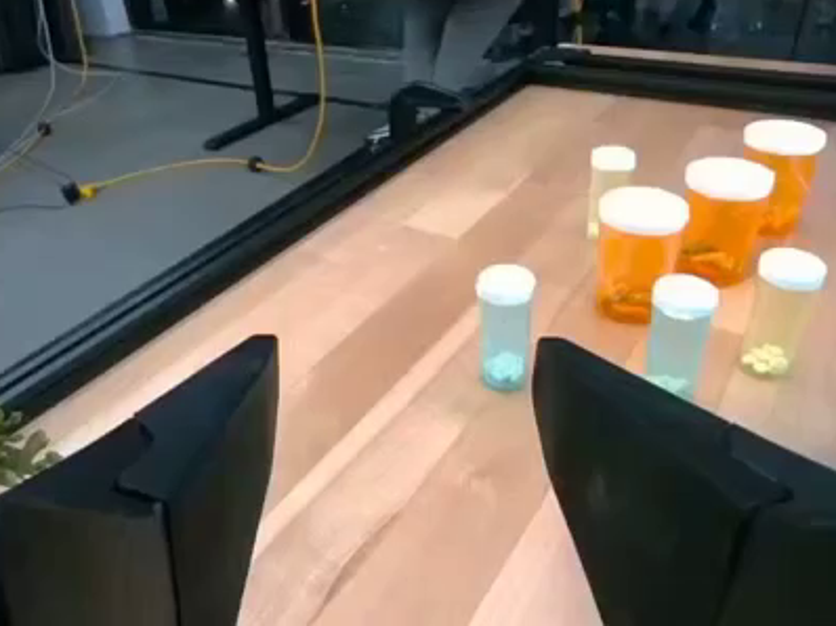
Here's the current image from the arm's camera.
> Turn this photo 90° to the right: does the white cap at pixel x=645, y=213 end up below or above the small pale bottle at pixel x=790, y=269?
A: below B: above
B
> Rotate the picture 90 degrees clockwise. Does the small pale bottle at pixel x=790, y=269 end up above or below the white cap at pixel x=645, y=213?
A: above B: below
B
